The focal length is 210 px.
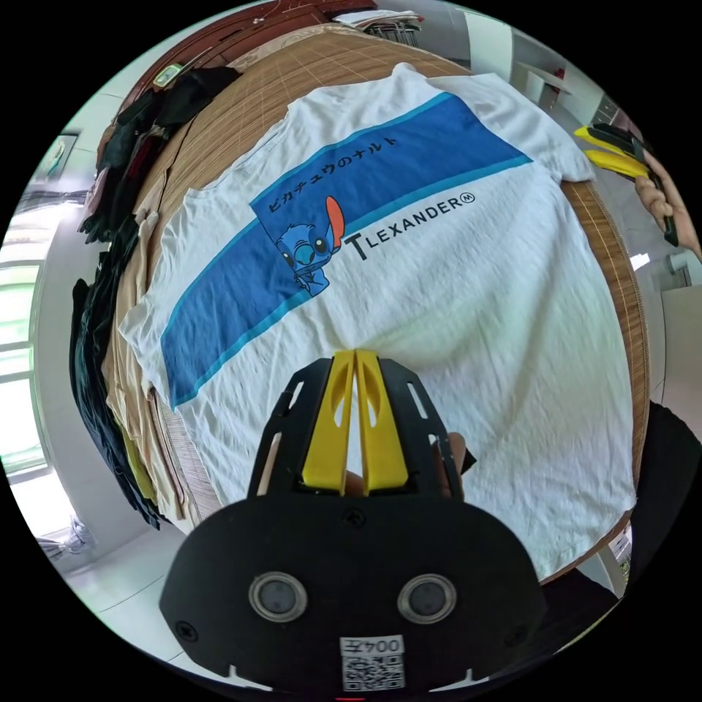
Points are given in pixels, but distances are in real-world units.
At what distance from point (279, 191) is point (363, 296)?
0.665 feet

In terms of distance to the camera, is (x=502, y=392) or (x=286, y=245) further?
(x=286, y=245)

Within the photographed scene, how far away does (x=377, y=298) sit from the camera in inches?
7.66

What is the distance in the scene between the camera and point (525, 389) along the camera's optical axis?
0.514 ft

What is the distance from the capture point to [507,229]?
149 mm

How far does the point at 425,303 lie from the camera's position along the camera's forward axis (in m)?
0.18

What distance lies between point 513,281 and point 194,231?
49.4cm

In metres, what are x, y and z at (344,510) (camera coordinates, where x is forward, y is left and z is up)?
(0.048, 0.003, -0.042)

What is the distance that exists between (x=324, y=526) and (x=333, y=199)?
275mm

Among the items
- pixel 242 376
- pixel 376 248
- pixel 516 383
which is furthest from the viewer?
pixel 242 376

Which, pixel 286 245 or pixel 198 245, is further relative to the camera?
pixel 198 245

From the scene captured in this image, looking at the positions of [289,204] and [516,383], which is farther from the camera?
[289,204]

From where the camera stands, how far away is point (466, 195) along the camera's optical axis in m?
0.16

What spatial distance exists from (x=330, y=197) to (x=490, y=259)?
0.19 meters

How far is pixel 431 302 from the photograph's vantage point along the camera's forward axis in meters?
0.18

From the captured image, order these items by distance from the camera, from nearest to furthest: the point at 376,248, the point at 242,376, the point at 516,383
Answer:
the point at 516,383
the point at 376,248
the point at 242,376

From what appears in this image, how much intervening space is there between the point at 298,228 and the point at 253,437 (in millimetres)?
275

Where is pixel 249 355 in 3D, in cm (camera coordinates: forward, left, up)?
(24.4, 13.5, 0.3)

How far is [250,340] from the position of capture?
0.24 meters

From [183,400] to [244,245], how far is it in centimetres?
28.4

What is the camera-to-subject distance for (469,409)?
6.90 inches

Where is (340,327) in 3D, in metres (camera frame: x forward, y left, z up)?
(0.206, 0.015, 0.030)

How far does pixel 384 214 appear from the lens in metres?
0.18
